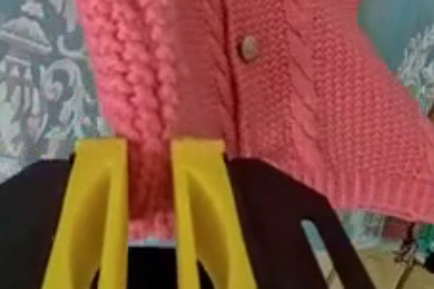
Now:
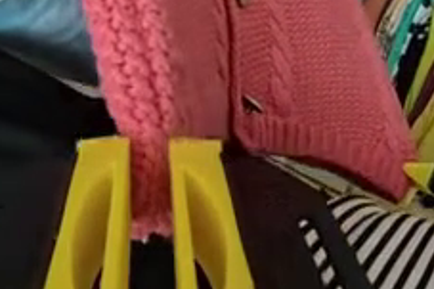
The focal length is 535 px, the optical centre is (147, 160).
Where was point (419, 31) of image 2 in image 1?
out of view
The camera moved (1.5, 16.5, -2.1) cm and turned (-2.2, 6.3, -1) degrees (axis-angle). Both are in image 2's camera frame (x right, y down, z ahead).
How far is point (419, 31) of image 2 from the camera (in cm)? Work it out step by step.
Same point in image 1: out of view, so can't triangulate
Depth ≈ 89.4 cm
